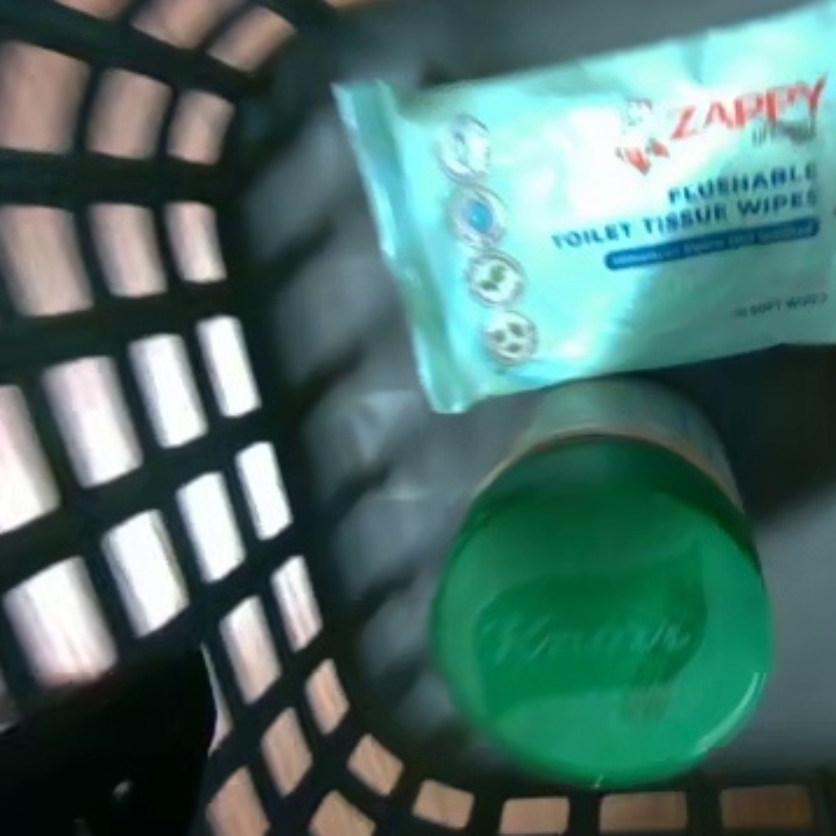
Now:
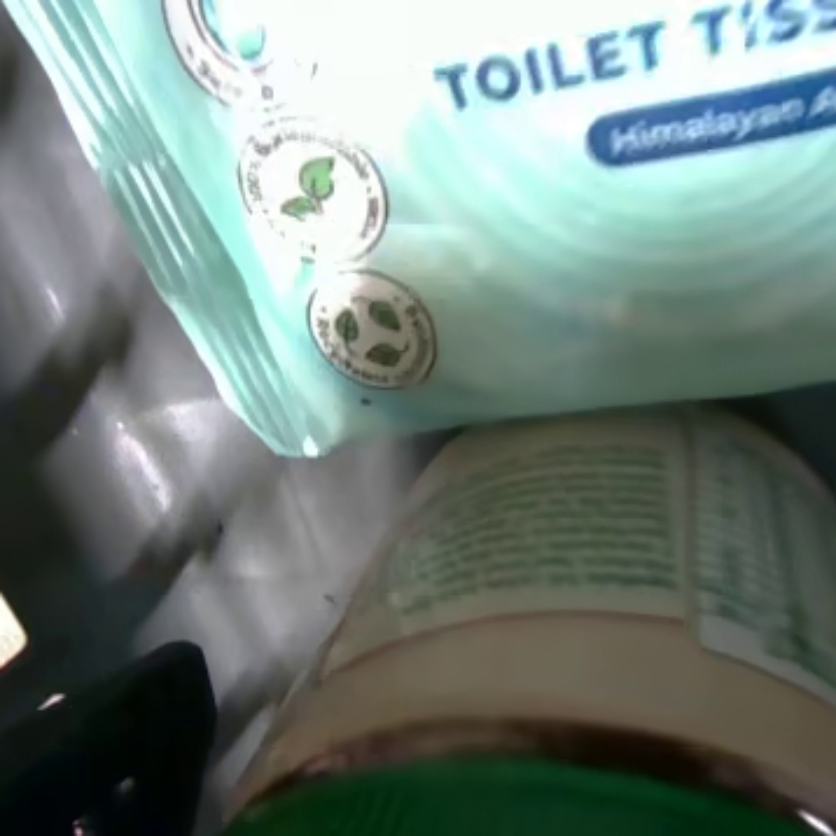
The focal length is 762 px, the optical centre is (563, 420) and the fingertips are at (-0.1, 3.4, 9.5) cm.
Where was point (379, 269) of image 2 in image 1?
[517, 311]
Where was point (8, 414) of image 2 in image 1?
[292, 396]
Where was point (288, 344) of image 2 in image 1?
[469, 346]
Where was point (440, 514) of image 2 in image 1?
[543, 412]
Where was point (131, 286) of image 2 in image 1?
[366, 330]
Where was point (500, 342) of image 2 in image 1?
[565, 341]
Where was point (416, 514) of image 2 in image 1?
[527, 420]
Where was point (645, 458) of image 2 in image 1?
[626, 390]
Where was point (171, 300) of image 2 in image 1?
[412, 328]
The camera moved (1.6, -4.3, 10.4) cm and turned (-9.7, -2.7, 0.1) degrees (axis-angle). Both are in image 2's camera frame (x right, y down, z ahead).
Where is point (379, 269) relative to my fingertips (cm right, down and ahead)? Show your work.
Same point in image 1: (517, 311)
Lens distortion: small
With the camera's turn undone = (517, 311) rotated by (9.7, 2.7, -0.1) degrees = (552, 175)
Shift in x = 552 - 379 = 173 px
Pixels from centre = 552 - 563 = -11 px
Depth = (focal length * move right - pixels from centre * move ahead) / shift = (762 * 1.6 - (-11) * 10.4) / 173 = (1219.2 - (-114.4)) / 173 = 1333.6 / 173 = 7.7 cm
Right of the camera = (x - centre x) * depth / focal length = (379 - 563) * 7.7 / 762 = -1.9 cm
Down from the camera = (y - centre y) * depth / focal length = (269 - 420) * 7.7 / 762 = -1.5 cm
From the fingertips = (right, down, depth) - fingertips = (-1.9, -1.5, 7.7) - (-0.1, 3.4, 9.5) = (-1.8, -4.9, -1.8) cm
If I closed now, would that point be between the fingertips? no
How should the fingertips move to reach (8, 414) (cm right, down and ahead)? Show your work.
Same point in image 1: (292, 396)
Lens distortion: small
With the camera's turn undone = (292, 396) rotated by (9.7, 2.7, -0.1) degrees = (327, 267)
Shift in x = 327 - 8 = 319 px
Pixels from centre = 327 - 563 = -236 px
Depth = (focal length * move right - pixels from centre * move ahead) / shift = (762 * 1.6 - (-236) * 10.4) / 319 = (1219.2 - (-2454.4)) / 319 = 3673.6 / 319 = 11.5 cm
Right of the camera = (x - centre x) * depth / focal length = (8 - 563) * 11.5 / 762 = -8.4 cm
Down from the camera = (y - centre y) * depth / focal length = (414 - 420) * 11.5 / 762 = -0.1 cm
From the fingertips = (right, down, depth) - fingertips = (-8.4, -0.1, 11.5) - (-0.1, 3.4, 9.5) = (-8.3, -3.5, 2.0) cm
If I closed now, would that point be between the fingertips? no
